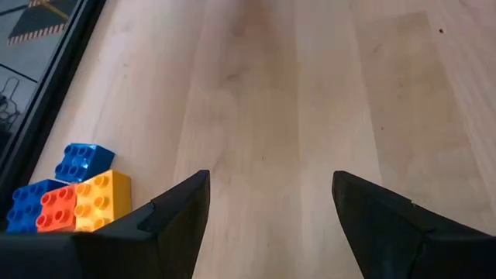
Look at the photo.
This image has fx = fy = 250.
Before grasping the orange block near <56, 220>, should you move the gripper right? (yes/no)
no
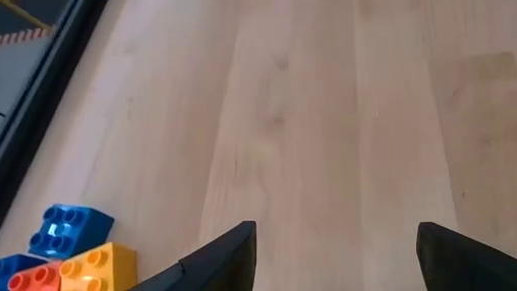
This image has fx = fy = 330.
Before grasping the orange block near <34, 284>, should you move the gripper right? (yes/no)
no
